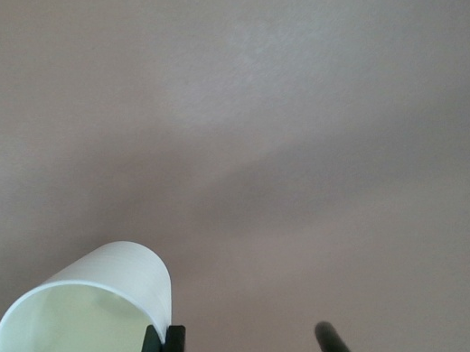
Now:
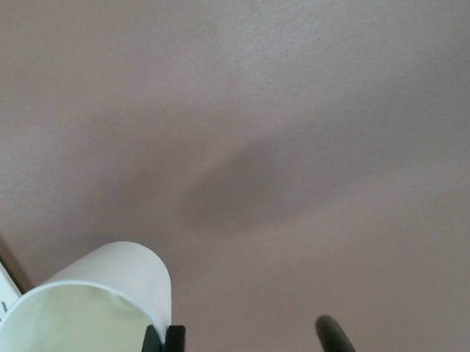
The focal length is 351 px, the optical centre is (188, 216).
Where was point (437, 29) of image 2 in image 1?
[335, 114]
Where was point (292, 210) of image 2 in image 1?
[215, 255]
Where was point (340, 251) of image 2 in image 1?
[257, 294]
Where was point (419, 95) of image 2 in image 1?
[323, 165]
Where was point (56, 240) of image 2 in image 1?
[0, 267]
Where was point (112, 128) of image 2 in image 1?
[58, 172]
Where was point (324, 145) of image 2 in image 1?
[244, 201]
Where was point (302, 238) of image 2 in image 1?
[224, 281]
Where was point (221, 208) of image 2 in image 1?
[153, 249]
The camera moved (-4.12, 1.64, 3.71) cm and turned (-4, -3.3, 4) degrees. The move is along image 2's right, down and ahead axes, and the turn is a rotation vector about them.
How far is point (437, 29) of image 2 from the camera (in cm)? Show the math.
Match in image 1: (335, 114)
Lens distortion: small
Corrected for the turn = (335, 114) rotated by (4, 3.3, -4) degrees = (355, 72)
Parallax in x = 355 - 437 = -82 px
Pixels from centre = 355 - 188 = 167 px
Depth = (focal length · move right - pixels from centre · move ahead) / parallax = (351 · (-4.12) - 167 · 3.71) / (-82) = (-1446.12 - 619.57) / (-82) = -2065.69 / (-82) = 25.2 cm
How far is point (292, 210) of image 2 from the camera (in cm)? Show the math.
Match in image 1: (215, 255)
Lens distortion: small
Corrected for the turn = (215, 255) rotated by (4, 3.3, -4) degrees = (237, 228)
Parallax in x = 237 - 292 = -55 px
Pixels from centre = 237 - 188 = 49 px
Depth = (focal length · move right - pixels from centre · move ahead) / parallax = (351 · (-4.12) - 49 · 3.71) / (-55) = (-1446.12 - 181.79) / (-55) = -1627.91 / (-55) = 29.6 cm
